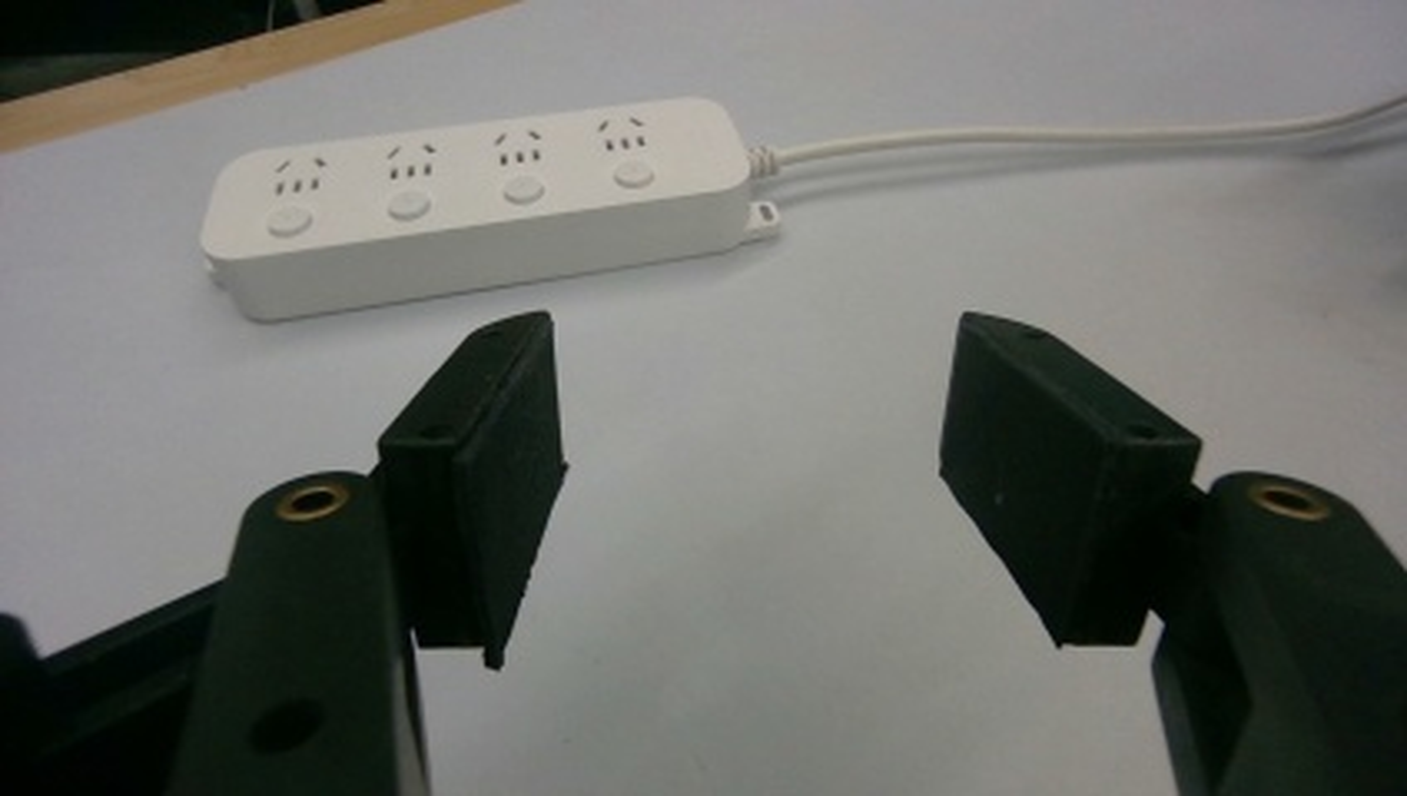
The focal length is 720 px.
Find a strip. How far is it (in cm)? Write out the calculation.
Pixel: (482, 200)
Opposite edges: (200, 246), (748, 161)
Size in pixels = √((748 − 200)² + (246 − 161)²) = 555 px
True size ≈ 20.1 cm
Depth = focal length × true size ÷ size in pixels = 720 × 20.1 ÷ 555 = 26.1 cm
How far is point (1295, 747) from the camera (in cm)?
5.1
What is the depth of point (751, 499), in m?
0.23
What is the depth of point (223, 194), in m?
0.27
